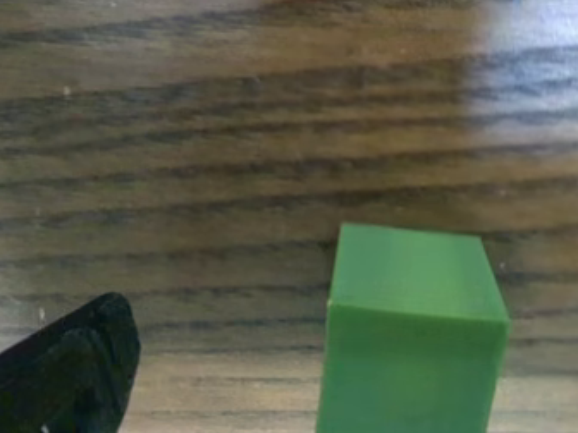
<question>Please estimate the fingertips' distance from the small green plastic cube located at (410, 332). A rough figure will do.</question>
<answer>about 2 centimeters</answer>
